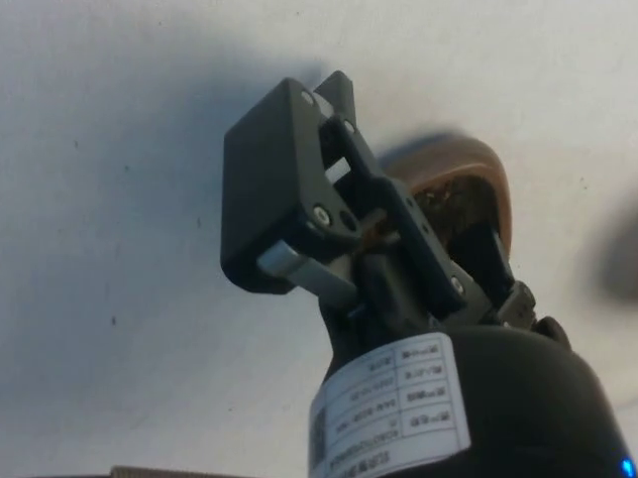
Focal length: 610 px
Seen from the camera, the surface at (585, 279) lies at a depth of 13.5 inches.
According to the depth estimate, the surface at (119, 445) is 14.1 inches from the camera.
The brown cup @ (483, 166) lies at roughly 9.8 inches from the camera.
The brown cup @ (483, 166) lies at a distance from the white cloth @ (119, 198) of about 5.8 inches.
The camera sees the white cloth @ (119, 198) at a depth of 9.9 inches.
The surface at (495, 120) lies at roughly 10.4 inches from the camera.
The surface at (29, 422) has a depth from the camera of 13.0 inches.
